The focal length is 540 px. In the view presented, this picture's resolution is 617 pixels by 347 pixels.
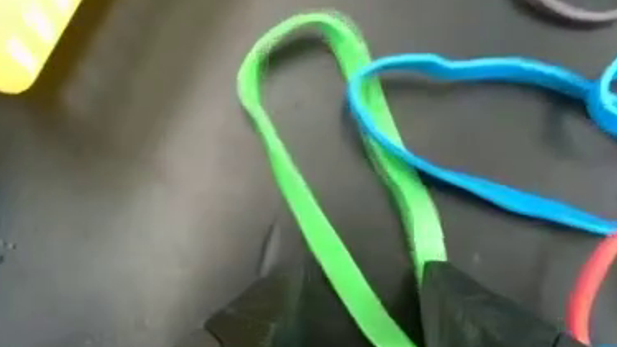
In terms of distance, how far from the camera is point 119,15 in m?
0.116

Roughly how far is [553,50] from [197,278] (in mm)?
92

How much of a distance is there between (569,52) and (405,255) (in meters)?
0.059

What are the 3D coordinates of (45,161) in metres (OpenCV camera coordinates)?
(-0.054, -0.003, 0.109)

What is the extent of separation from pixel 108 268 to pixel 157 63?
0.044 m

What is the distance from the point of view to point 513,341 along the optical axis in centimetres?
7.2

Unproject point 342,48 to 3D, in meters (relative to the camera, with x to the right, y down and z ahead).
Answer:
(0.007, -0.026, 0.115)

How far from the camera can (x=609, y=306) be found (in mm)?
111

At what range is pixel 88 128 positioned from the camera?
0.111 meters

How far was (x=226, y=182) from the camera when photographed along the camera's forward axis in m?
0.111

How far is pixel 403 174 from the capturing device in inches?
4.36

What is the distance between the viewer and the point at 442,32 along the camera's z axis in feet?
0.394

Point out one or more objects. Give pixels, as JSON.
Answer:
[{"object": "blue band", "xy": [510, 142]}, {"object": "green band", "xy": [337, 217]}]

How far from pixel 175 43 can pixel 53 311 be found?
60 mm

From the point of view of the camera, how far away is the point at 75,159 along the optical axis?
110 mm
